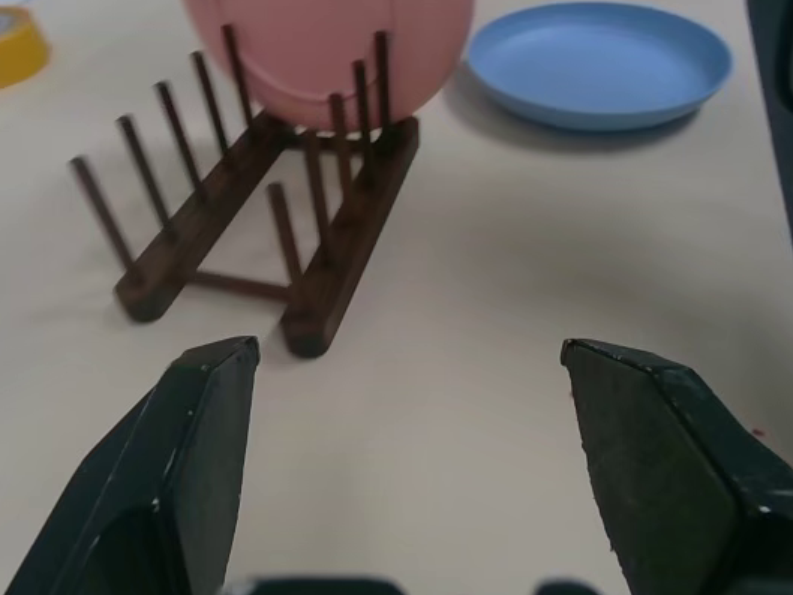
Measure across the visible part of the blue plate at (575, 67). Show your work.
Real size ≈ 18.6 cm
Opposite edges: (466, 67), (730, 67)
Size in pixels = 730 − 466 = 264 px
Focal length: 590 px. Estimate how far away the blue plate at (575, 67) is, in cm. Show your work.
Distance from the camera = focal length × real size / size in pixels = 590 × 18.6 / 264 = 41.6 cm
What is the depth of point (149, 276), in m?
0.312
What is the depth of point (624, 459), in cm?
8.2
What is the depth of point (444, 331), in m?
0.297
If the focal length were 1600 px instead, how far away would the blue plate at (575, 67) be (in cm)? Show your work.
Distance from the camera = focal length × real size / size in pixels = 1600 × 18.6 / 264 = 112.7 cm
